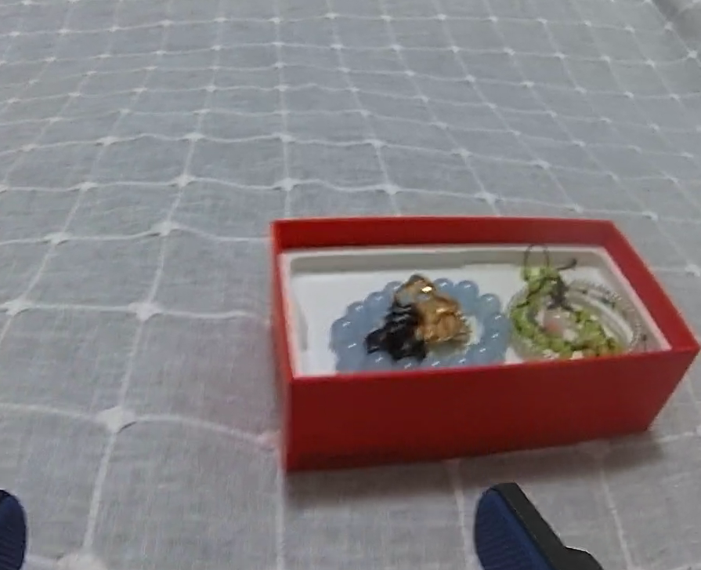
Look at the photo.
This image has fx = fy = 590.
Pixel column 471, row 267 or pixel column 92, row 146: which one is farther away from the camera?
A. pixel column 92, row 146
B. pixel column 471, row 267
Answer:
A
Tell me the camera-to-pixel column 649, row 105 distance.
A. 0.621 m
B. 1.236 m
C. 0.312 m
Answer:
A
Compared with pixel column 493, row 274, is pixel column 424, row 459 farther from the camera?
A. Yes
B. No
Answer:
B
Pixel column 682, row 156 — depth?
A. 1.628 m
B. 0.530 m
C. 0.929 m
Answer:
B
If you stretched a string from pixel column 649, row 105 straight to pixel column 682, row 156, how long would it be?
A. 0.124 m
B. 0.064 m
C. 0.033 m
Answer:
A
